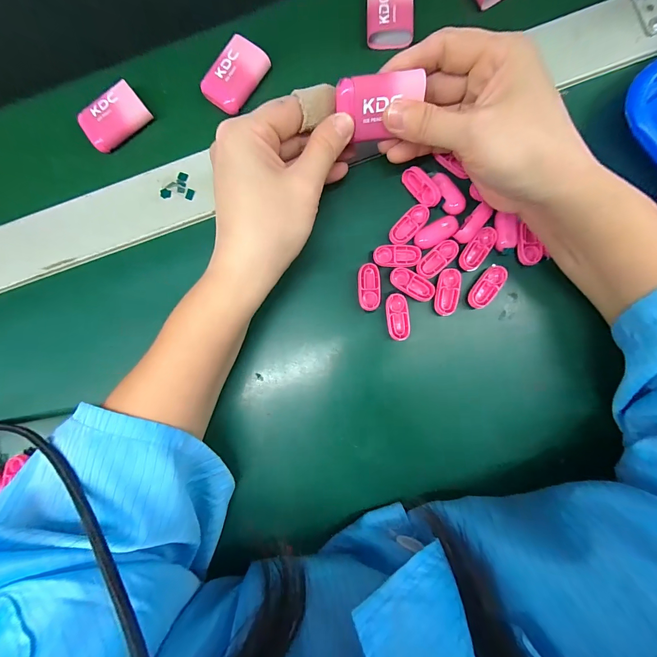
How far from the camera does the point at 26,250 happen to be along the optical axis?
26.8 centimetres

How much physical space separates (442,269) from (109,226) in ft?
0.868

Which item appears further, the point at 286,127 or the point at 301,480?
the point at 301,480

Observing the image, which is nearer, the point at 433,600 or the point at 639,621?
the point at 639,621

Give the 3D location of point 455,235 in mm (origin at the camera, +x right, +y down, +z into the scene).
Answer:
(93, -68, 236)

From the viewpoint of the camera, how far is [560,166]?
16.7cm

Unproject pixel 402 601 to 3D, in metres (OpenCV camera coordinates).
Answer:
(0.038, 0.141, 0.167)

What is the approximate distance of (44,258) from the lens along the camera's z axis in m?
0.272

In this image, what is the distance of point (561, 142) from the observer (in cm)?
16.6

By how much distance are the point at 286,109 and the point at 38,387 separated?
29.5cm

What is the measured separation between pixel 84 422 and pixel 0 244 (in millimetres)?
190

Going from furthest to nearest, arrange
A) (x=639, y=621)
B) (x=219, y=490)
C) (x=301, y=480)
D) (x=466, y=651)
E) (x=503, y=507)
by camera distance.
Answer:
(x=301, y=480)
(x=219, y=490)
(x=503, y=507)
(x=466, y=651)
(x=639, y=621)

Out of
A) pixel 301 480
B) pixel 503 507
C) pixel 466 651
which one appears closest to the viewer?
pixel 466 651

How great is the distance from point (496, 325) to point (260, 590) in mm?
236

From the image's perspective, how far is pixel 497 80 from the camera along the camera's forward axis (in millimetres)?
172

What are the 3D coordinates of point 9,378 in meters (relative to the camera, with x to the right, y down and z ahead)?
(-0.259, 0.041, 0.262)

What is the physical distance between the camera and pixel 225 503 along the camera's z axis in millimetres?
234

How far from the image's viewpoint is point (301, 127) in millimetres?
187

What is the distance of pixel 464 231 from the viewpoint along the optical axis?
0.233 m

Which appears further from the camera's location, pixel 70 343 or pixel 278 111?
pixel 70 343

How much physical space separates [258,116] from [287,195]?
4.2 cm

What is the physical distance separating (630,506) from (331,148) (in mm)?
245

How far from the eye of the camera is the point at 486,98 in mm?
178
